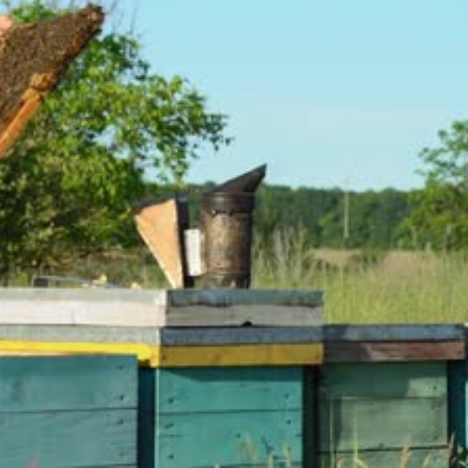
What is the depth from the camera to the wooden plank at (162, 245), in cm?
430.9
